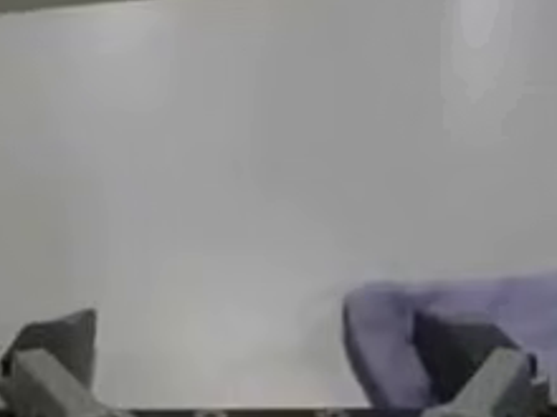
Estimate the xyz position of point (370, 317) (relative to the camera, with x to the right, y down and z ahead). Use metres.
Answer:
(0.025, 0.029, 0.237)

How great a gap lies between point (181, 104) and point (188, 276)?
0.328 feet

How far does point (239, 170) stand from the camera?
295 millimetres

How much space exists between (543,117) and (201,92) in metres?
0.134

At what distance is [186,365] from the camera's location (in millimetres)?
225

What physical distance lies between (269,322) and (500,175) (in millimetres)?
107

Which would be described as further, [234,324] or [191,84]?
[191,84]

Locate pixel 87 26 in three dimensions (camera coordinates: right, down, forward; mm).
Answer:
(-91, -87, 385)

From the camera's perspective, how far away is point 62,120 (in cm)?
31.9

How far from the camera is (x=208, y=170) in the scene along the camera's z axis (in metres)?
0.295

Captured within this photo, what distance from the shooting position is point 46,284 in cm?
24.7

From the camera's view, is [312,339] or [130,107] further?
[130,107]

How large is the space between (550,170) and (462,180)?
3.3 centimetres

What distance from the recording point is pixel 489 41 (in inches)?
14.89

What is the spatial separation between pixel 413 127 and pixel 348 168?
0.038 metres

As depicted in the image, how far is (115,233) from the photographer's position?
26.7 centimetres

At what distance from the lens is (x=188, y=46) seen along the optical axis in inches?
14.58

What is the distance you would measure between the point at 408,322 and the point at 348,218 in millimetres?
49

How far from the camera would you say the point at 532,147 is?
0.312m

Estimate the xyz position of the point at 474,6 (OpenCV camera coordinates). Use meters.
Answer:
(0.095, -0.099, 0.410)

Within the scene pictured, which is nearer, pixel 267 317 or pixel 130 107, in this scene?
pixel 267 317
